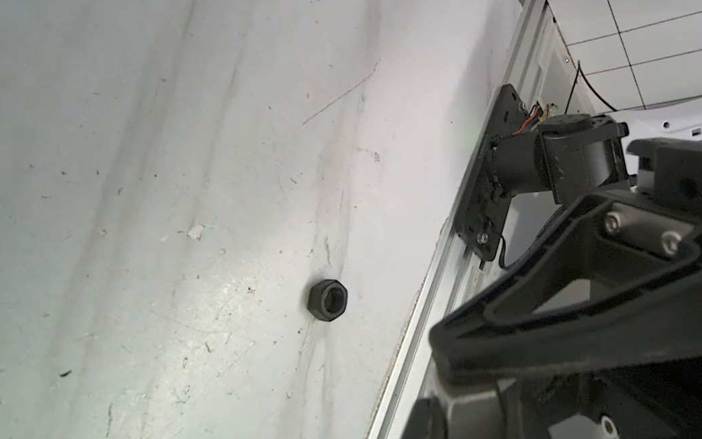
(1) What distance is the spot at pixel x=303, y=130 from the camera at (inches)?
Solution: 13.0 inches.
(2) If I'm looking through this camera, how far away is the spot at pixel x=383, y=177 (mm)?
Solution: 379 millimetres.
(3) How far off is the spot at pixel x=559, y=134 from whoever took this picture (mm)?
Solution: 394 millimetres.
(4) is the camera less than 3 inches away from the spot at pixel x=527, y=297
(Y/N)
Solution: N.
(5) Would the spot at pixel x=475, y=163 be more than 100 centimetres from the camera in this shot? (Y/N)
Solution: N.
